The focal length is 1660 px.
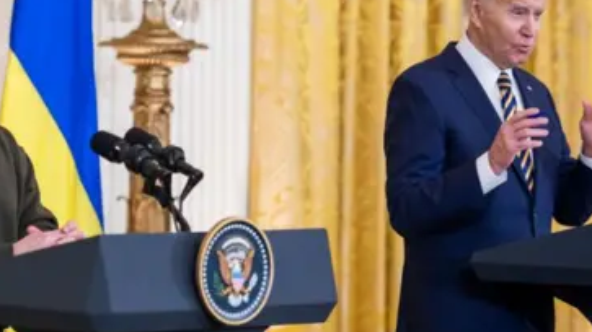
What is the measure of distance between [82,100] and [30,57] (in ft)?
0.70

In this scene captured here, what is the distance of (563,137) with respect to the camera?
4094mm

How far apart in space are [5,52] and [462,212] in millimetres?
2172

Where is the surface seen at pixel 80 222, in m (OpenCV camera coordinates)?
(-0.65, 0.17, 4.97)

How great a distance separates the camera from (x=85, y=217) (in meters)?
4.99

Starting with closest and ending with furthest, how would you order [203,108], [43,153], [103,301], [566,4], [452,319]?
[103,301] < [452,319] < [43,153] < [203,108] < [566,4]

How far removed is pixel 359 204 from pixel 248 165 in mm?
580

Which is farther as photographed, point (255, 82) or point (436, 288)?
point (255, 82)

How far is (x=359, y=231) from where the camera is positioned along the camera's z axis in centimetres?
642

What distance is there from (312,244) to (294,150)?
10.2 ft

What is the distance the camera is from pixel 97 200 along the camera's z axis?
5036 mm

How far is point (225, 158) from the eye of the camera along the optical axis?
5944mm

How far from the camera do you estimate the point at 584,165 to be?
155 inches

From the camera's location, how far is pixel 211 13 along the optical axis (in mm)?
5924

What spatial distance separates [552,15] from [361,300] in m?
1.63

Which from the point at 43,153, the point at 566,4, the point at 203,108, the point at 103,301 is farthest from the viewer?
the point at 566,4

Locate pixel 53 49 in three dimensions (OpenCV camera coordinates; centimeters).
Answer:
(-73, -35, 495)

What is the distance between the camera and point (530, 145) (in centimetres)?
347

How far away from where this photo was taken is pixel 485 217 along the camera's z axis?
380 centimetres

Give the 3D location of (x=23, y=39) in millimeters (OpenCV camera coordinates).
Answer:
(-808, -375, 4914)

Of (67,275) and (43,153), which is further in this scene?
(43,153)

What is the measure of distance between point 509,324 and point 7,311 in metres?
1.38

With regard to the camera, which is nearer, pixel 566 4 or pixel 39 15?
pixel 39 15
